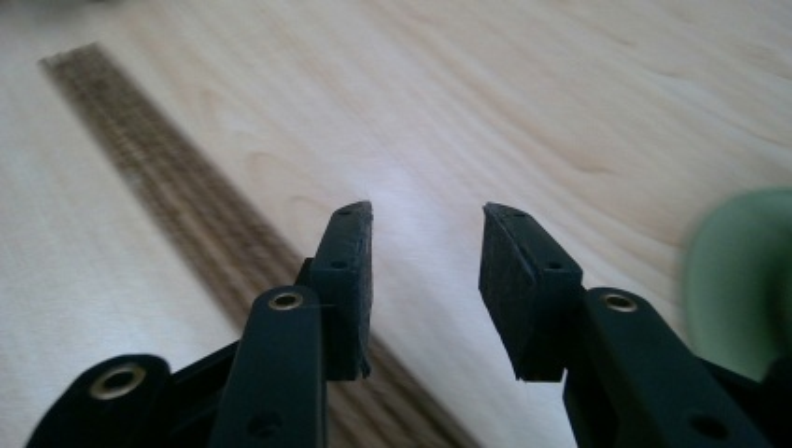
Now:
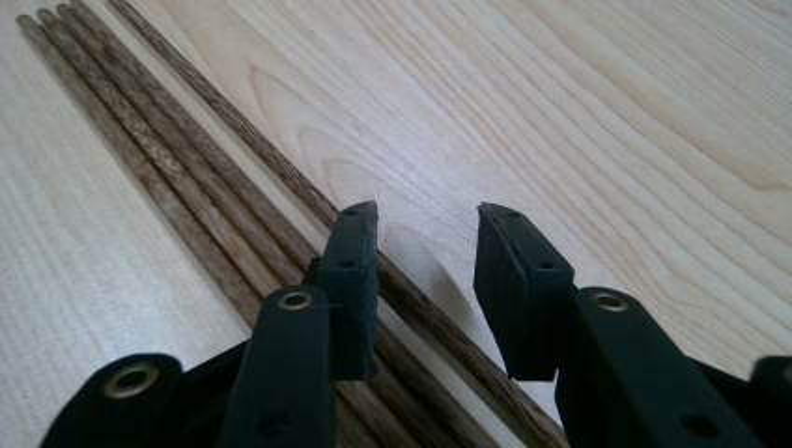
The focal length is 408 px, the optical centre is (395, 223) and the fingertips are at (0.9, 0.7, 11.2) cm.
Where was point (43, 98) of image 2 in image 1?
[52, 115]
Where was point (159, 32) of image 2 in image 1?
[140, 68]
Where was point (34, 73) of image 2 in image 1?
[46, 98]
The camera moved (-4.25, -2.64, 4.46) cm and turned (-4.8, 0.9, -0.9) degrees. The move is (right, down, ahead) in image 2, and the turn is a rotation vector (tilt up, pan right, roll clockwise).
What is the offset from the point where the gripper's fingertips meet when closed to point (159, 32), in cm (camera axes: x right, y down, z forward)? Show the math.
Match in image 1: (140, 68)
Lens distortion: small
Corrected for the turn = (140, 68) rotated by (4.8, -0.9, 0.9) degrees = (124, 21)
Parallax in x = 124 - 159 = -35 px
Pixels from centre = 124 - 395 = -271 px
Depth = (focal length * move right - pixels from centre * move ahead) / parallax = (408 * (-4.25) - (-271) * 4.46) / (-35) = (-1734 - (-1208.66)) / (-35) = -525.34 / (-35) = 15.0 cm
Right of the camera = (x - centre x) * depth / focal length = (159 - 395) * 15.0 / 408 = -8.7 cm
Down from the camera = (y - centre y) * depth / focal length = (32 - 223) * 15.0 / 408 = -7.0 cm
Offset = (right, down, depth) - fingertips = (-8.7, -7.0, 15.0) - (0.9, 0.7, 11.2) = (-9.6, -7.7, 3.8) cm
Between the fingers? no
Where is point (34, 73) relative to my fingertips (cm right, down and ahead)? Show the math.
Match in image 1: (46, 98)
Lens distortion: small, but the point shifts too little to triangulate reliably
Depth by eye ~ 13.0 cm
Right of the camera = (x - centre x) * depth / focal length = (34 - 395) * 13.0 / 408 = -11.5 cm
Down from the camera = (y - centre y) * depth / focal length = (73 - 223) * 13.0 / 408 = -4.8 cm
Offset = (right, down, depth) - fingertips = (-11.5, -4.8, 13.0) - (0.9, 0.7, 11.2) = (-12.4, -5.5, 1.8) cm
Between the fingers? no
